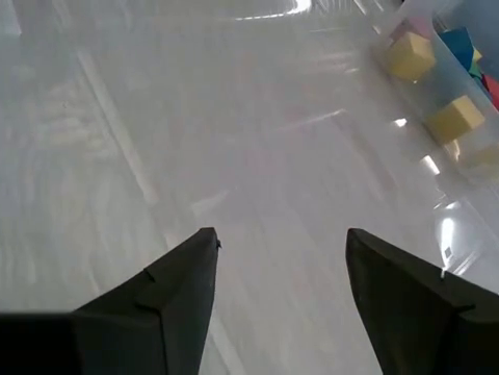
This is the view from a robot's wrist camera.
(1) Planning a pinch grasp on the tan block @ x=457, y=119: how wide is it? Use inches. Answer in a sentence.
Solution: I'd say 1.2 inches.
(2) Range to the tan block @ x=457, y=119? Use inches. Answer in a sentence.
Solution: It's roughly 11.9 inches from the lens.
